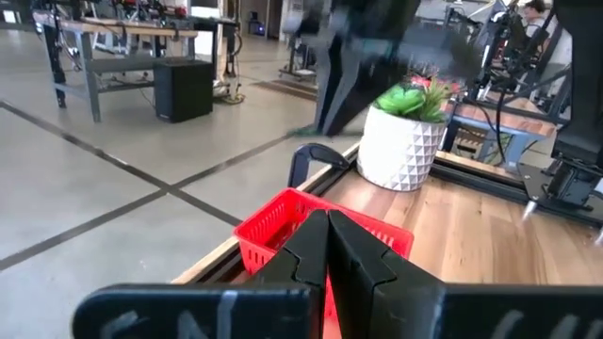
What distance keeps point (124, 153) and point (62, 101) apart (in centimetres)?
149.0

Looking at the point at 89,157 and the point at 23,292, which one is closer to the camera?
the point at 23,292

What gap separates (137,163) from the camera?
227.5 cm

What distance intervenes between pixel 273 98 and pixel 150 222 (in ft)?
10.291

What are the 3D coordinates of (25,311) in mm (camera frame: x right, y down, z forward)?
(-1045, 524, 1140)

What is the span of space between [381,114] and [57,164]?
2447mm

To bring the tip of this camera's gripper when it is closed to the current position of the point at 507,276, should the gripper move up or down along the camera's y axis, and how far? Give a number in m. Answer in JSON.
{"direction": "down", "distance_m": 0.107}

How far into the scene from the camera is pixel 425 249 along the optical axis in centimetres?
39.4

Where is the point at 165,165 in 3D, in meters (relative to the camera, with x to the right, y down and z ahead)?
(-1.046, -0.053, 2.305)

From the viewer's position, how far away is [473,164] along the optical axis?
0.668 m

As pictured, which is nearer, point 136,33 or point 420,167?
point 420,167

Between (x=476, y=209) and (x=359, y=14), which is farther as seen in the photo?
(x=476, y=209)

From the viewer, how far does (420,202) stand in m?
0.504

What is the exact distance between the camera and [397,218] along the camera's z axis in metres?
0.451

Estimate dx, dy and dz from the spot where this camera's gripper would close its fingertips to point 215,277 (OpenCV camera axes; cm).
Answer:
(-9.5, 8.2, 18.3)

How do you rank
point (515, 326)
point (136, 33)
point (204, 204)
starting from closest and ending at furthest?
point (515, 326), point (204, 204), point (136, 33)

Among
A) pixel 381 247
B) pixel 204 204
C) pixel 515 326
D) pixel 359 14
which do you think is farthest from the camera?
pixel 204 204

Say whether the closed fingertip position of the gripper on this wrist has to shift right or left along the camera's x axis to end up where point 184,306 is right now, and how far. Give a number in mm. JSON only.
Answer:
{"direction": "left", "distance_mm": 23}

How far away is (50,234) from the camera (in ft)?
4.958

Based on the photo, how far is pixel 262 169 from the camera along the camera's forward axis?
2.460m

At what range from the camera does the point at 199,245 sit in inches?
62.48

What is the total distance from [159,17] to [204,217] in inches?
112.05

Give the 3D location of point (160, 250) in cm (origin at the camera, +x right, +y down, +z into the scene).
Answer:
(-70.9, 39.1, 150.8)

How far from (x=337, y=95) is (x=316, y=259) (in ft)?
0.587

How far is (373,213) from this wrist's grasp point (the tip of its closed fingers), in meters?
0.361

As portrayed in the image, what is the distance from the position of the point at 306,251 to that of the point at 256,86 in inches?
204.21

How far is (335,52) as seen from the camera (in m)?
0.225
